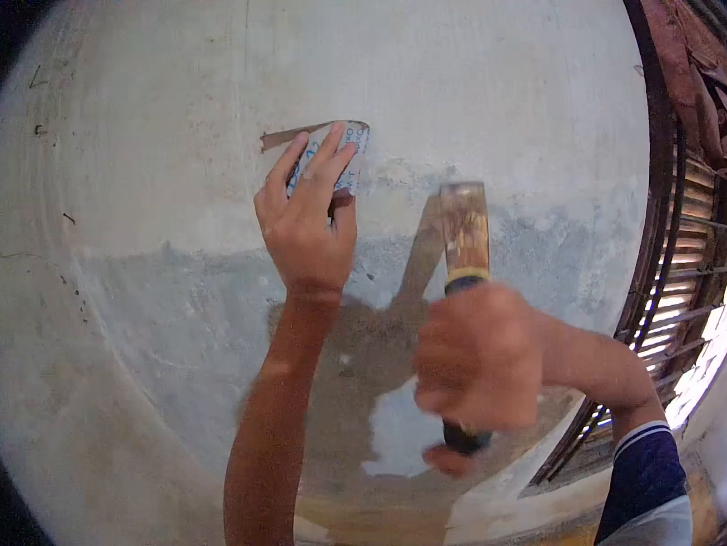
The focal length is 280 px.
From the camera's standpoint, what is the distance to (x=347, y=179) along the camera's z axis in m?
0.219

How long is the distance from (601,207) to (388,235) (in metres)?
0.236

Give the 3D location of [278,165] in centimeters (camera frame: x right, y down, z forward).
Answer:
(-7.1, -8.8, 21.2)

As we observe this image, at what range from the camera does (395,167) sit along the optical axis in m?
0.232

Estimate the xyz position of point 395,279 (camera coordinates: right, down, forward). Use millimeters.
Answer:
(31, 7, 275)

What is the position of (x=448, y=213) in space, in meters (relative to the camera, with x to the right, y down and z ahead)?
(0.064, -0.045, 0.201)

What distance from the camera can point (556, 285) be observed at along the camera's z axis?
0.256 m

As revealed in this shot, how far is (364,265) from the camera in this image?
0.900 feet

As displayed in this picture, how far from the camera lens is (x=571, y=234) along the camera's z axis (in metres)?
0.230

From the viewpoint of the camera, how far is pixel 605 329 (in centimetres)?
26.9

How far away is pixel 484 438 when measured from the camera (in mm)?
119

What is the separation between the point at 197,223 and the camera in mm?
277

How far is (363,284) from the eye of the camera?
282 millimetres
